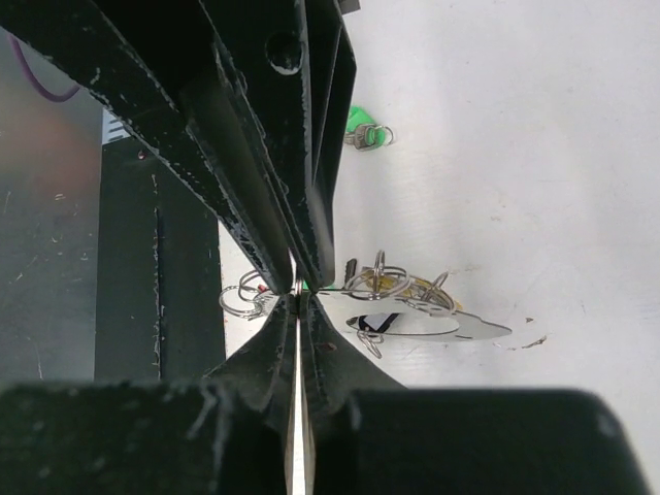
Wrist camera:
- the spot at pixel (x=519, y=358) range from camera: 31.4 cm
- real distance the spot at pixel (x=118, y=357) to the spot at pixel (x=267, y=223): 31.3 cm
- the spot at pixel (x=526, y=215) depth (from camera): 33.9 cm
